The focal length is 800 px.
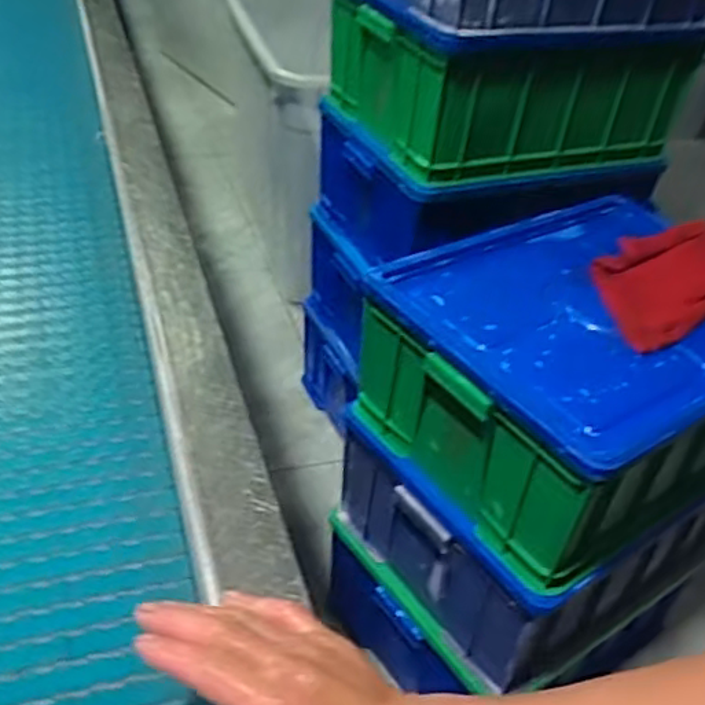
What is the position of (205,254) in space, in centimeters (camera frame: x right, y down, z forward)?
(-43.0, -28.5, 233.1)

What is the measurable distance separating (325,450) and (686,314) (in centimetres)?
97.8

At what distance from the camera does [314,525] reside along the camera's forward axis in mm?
1726

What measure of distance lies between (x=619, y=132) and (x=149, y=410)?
1.030 metres

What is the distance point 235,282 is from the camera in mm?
2233

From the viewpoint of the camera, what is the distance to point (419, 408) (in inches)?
41.51

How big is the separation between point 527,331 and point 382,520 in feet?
1.259

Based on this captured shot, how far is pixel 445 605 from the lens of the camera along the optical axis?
44.53 inches

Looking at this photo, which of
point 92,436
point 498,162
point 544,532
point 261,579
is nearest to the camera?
point 261,579

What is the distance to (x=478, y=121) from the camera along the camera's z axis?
1212 millimetres

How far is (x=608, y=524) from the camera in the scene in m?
0.945

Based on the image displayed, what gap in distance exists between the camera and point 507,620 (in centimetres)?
105.3

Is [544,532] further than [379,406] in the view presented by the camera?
No

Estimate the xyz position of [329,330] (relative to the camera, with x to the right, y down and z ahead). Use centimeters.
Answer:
(-5.2, -4.8, 176.2)

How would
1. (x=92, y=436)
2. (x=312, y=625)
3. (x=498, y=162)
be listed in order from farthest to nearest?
(x=498, y=162)
(x=92, y=436)
(x=312, y=625)

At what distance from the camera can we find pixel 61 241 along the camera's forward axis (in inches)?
31.52

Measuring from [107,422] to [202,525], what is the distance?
168 millimetres

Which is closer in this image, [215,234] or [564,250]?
[564,250]

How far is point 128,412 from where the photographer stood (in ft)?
2.053

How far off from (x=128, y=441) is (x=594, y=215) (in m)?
0.884

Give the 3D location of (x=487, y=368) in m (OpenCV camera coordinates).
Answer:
(0.160, 0.020, 0.947)

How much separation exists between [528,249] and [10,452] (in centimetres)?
81.3

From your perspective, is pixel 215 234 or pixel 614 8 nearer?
pixel 614 8
